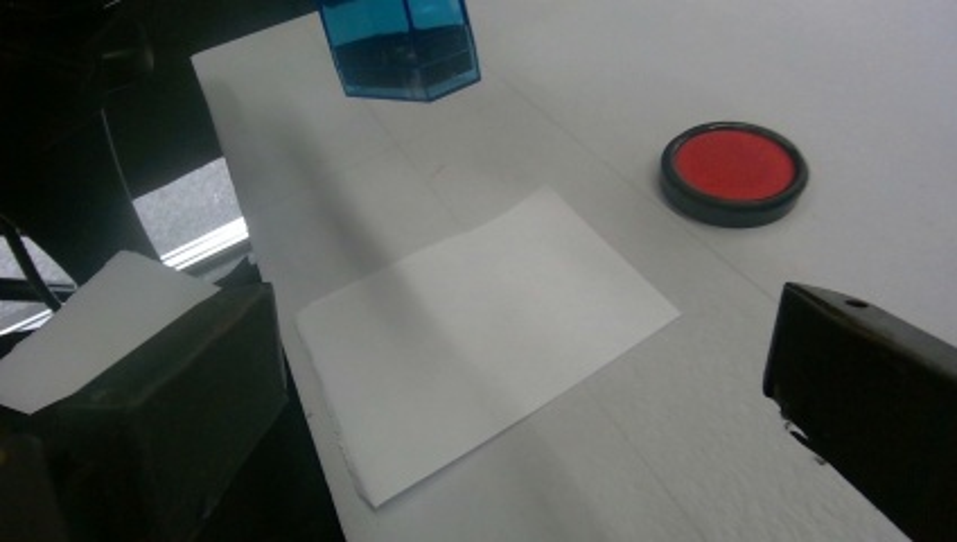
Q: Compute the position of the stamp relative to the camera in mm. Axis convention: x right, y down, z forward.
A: -21, -65, 140
